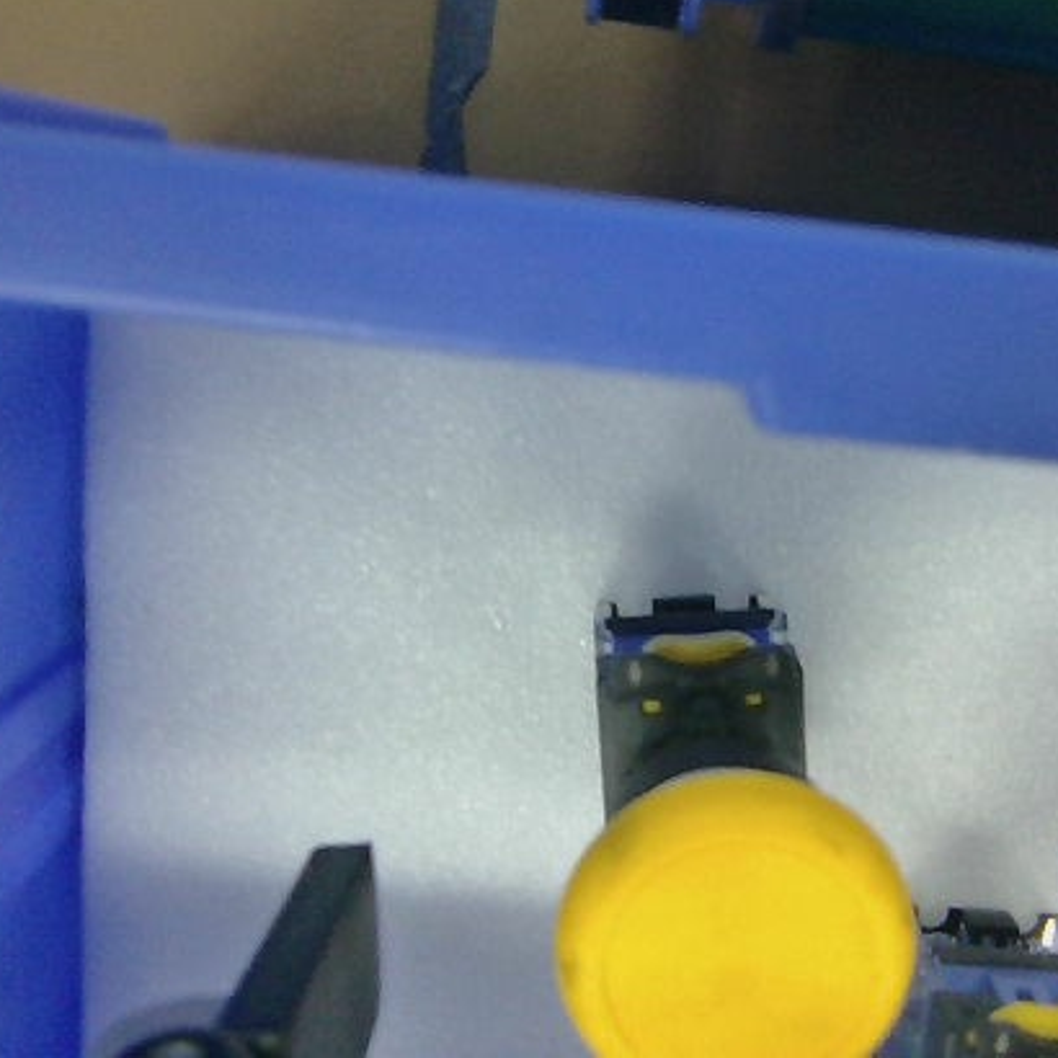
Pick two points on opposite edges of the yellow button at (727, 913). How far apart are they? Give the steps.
Physical span ≈ 3.7 cm
Opposite edges: (561, 913), (912, 913)
Span in pixels = 912 - 561 = 351 px
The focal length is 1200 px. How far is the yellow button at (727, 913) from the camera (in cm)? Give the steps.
Depth = focal length × physical span / span in pixels = 1200 × 3.7 / 351 = 12.6 cm
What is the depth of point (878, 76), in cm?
21.0
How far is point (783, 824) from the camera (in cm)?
12.4
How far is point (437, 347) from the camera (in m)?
0.082
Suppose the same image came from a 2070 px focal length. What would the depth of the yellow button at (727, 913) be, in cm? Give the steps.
Depth = focal length × physical span / span in pixels = 2070 × 3.7 / 351 = 21.8 cm
